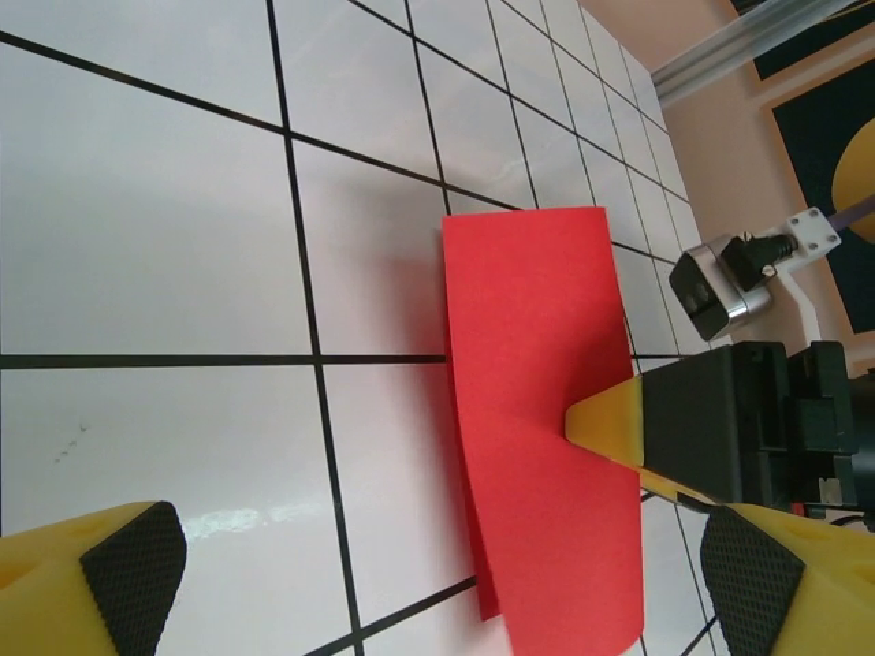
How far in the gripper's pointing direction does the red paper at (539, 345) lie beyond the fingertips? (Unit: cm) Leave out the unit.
13.7
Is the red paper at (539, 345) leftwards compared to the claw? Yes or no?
no
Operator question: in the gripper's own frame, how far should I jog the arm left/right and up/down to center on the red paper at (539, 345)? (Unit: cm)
right by 4.3; down by 3.6
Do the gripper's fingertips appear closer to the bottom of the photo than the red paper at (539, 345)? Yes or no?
yes
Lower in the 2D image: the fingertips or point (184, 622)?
point (184, 622)
